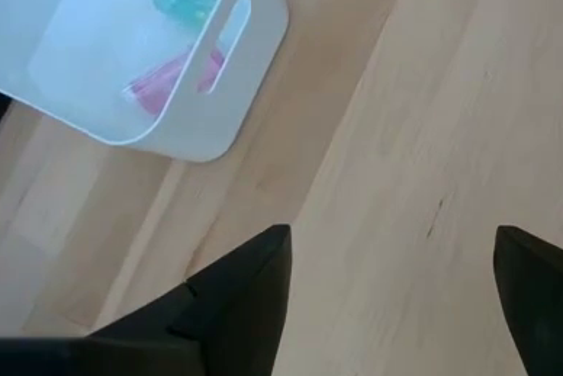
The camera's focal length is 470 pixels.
> What two moves in the plane normal to the approach direction would put the TCP in line with the white bin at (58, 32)?
Options: left 22 cm, then up 4 cm | right 22 cm, then up 4 cm | left 22 cm, then down 4 cm | right 22 cm, then down 4 cm
left 22 cm, then up 4 cm
> Give me the range from the camera to the white bin.
Options: 33 cm | 16 cm | 8 cm
33 cm
